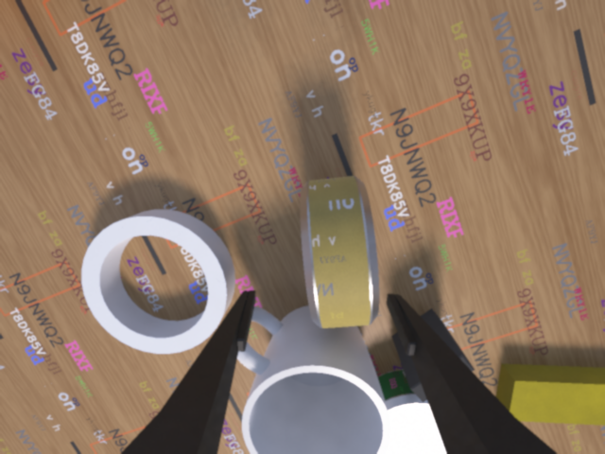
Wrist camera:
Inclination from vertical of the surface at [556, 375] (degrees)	0
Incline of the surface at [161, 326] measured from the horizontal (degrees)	90
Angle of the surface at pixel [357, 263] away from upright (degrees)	81
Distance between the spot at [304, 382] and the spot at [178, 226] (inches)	6
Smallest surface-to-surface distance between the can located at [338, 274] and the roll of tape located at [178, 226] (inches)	2
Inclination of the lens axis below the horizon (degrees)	76
